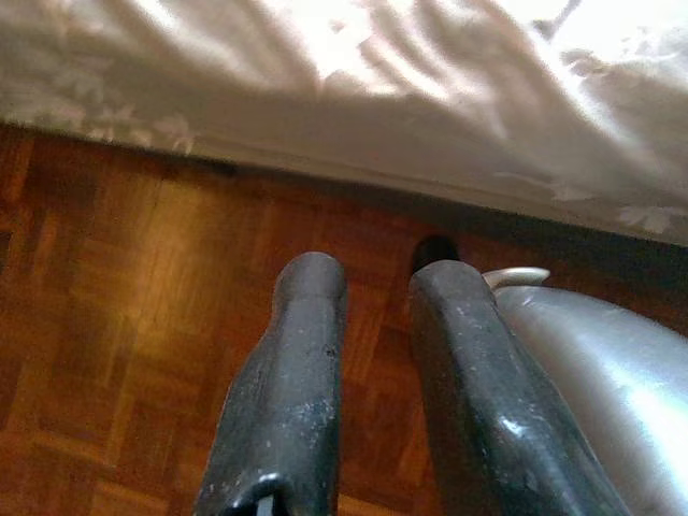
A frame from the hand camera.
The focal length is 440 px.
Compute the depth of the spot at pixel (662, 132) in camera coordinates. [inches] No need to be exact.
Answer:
10 in
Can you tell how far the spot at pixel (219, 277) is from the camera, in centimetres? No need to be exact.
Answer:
79 cm
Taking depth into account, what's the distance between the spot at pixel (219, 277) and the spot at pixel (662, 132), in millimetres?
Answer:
695 mm
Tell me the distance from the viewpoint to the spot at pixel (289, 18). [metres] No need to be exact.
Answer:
0.26 m
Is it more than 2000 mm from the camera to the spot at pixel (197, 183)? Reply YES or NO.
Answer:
NO
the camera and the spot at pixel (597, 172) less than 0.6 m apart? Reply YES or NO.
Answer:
YES
